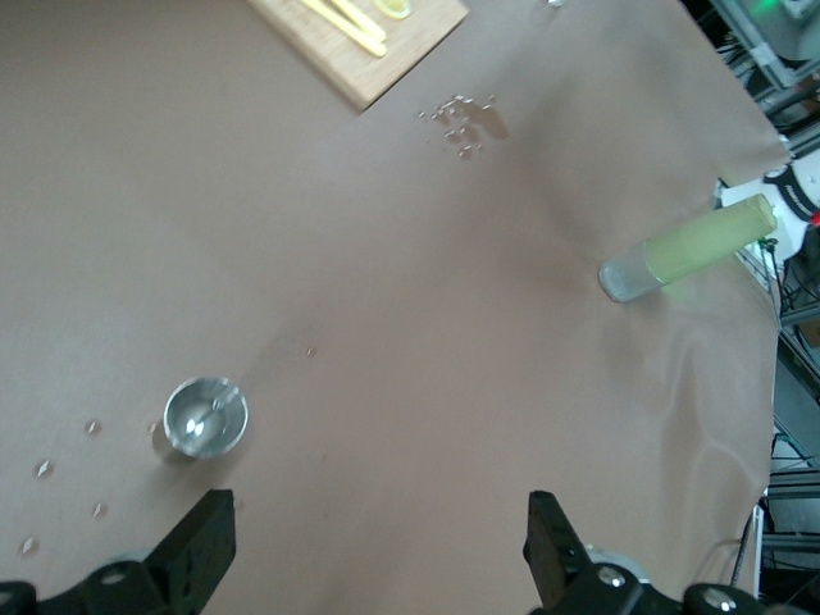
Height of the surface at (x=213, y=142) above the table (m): 0.000
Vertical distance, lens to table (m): 0.440
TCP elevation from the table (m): 0.284
